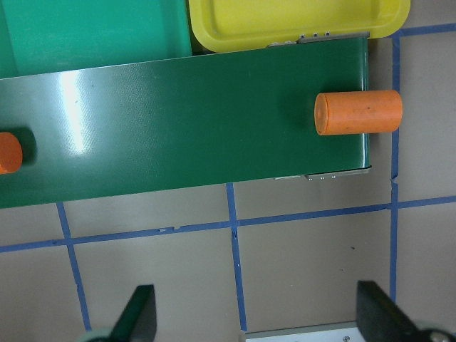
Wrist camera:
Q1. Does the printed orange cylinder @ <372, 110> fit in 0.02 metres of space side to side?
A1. no

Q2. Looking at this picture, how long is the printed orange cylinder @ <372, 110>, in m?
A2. 0.090 metres

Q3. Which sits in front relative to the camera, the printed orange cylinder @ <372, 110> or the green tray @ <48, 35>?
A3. the printed orange cylinder

